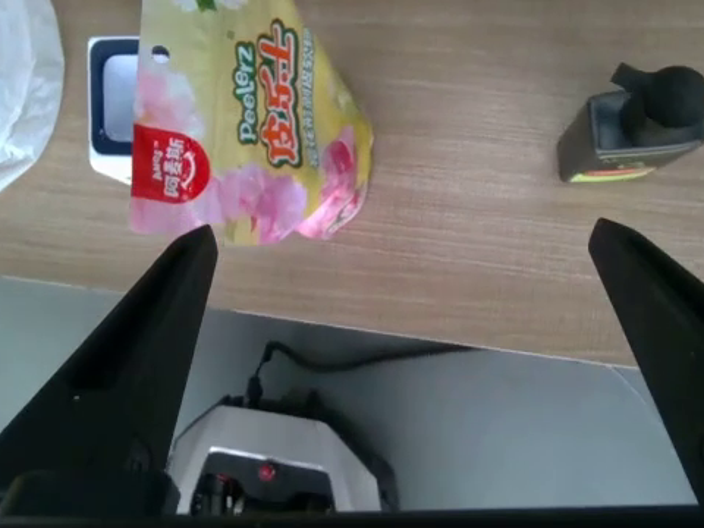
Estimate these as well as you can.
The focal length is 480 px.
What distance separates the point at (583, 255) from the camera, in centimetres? 34.3cm
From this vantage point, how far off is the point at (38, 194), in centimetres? 44.6cm
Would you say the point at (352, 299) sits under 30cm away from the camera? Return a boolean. false
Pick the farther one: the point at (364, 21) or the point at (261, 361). the point at (261, 361)
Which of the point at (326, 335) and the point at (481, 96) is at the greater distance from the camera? the point at (326, 335)
